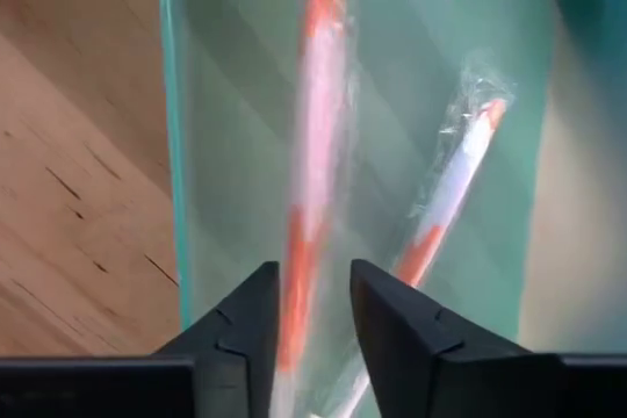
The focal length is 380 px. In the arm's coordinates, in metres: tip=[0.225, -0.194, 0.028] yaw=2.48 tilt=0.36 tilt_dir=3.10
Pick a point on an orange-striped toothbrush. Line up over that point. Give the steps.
Orange-striped toothbrush: pixel (312, 174)
Spot straight below the gripper: (281, 241)
Gap right in the image: about 0.012 m
Gap up in the image: about 0.026 m
Image right, in the arm's axes = (cos(yaw), sin(yaw)) = (cos(2.48), sin(2.48)) = (-0.789, 0.614)
Image up, in the arm's axes = (-sin(yaw), cos(yaw)) = (-0.614, -0.789)
Move = gap right * image right + gap up * image up = 0.012 * (-0.789, 0.614) + 0.026 * (-0.614, -0.789) = (-0.025, -0.013) m
New position = tip + move = (0.225, -0.194) + (-0.025, -0.013) = (0.200, -0.207) m
Distance to move = sqrt((-0.025)^2 + (-0.013)^2) = 0.028 m
Already lined up (within 0.02 m)? 0.028 >= 0.02, so no
